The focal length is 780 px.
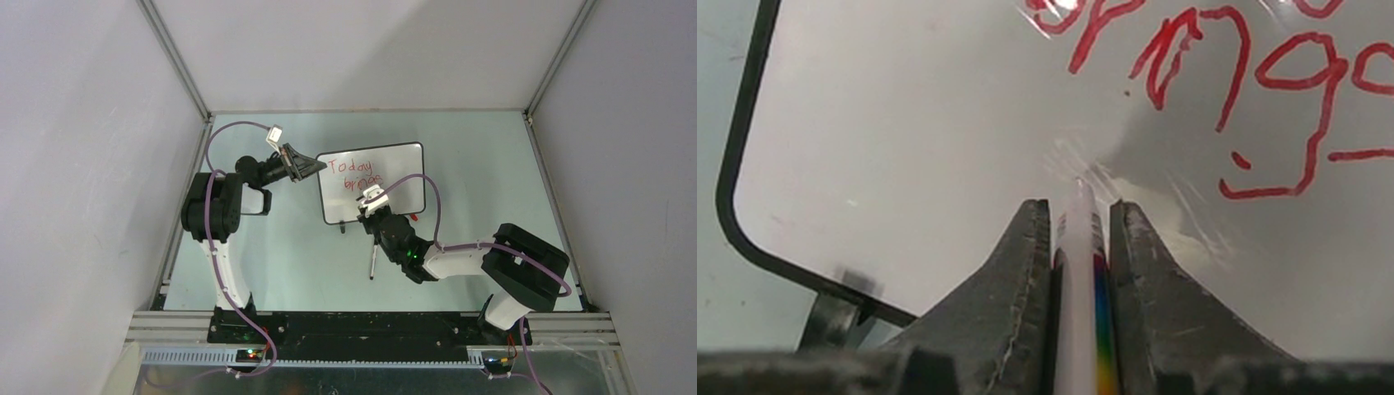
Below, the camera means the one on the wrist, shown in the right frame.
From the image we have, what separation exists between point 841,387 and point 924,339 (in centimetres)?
5.0

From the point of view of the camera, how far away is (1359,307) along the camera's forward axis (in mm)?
213

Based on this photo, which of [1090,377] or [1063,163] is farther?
[1063,163]

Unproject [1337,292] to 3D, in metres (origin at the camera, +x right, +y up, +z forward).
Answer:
(0.081, -0.026, 0.214)

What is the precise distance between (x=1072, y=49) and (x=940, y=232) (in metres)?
0.067

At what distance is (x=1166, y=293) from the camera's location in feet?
0.321

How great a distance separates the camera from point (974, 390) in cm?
6.7

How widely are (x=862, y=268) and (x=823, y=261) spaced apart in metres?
0.013

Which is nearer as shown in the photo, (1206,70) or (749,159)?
(1206,70)

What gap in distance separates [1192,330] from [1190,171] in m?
0.129

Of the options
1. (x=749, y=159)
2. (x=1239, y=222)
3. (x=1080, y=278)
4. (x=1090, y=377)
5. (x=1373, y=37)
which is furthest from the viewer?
(x=749, y=159)

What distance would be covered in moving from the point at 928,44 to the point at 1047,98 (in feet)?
0.120

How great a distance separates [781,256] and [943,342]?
0.175 metres

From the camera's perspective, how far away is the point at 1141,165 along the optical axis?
214mm

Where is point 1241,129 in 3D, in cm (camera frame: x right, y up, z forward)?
(5.3, 1.8, 20.5)

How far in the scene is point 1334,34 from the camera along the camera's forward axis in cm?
19.3

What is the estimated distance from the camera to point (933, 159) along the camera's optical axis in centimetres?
22.6

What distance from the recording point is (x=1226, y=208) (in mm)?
213

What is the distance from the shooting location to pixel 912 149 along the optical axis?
0.743 ft

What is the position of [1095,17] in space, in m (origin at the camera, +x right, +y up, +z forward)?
(0.014, 0.048, 0.204)

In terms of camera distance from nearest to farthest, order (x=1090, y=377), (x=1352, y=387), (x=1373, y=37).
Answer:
1. (x=1352, y=387)
2. (x=1090, y=377)
3. (x=1373, y=37)

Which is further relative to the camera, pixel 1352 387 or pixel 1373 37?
pixel 1373 37

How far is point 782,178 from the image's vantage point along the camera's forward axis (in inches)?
9.36
